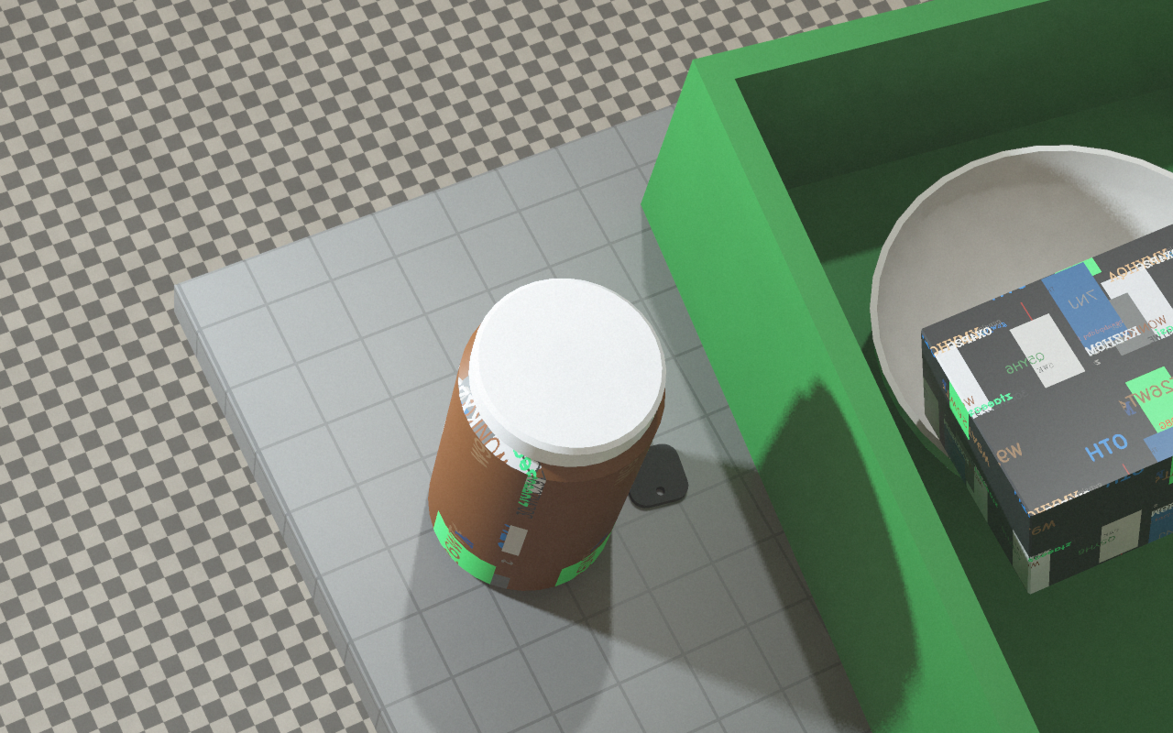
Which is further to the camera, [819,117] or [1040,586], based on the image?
[819,117]

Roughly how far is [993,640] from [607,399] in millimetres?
170

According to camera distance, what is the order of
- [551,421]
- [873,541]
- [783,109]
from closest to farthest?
[551,421] → [873,541] → [783,109]

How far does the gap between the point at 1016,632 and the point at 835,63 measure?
10.04 inches

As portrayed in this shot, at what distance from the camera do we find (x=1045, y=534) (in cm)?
88.5

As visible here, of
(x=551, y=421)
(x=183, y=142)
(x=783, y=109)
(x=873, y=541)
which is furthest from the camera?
(x=183, y=142)

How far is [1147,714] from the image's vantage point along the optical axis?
993mm

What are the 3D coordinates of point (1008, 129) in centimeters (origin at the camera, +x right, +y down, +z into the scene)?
(20.1, -11.3, 111.3)

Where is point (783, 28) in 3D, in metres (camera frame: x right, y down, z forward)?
(0.187, -0.321, 2.214)

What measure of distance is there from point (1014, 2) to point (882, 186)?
123 mm

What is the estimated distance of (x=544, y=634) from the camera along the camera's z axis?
96.8cm

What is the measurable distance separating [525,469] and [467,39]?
1334 millimetres

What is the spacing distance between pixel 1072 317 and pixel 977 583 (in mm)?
148

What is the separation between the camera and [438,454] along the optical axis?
0.944 meters

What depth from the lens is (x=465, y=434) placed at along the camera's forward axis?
2.887 ft

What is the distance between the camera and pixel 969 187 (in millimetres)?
1039

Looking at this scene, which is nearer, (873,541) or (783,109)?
(873,541)

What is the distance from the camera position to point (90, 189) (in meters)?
2.022

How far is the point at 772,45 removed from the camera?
38.18 inches

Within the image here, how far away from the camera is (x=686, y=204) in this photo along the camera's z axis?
1.011 m

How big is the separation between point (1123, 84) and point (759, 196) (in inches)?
10.56

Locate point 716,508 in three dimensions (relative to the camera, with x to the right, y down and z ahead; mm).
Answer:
(56, 61, 1006)
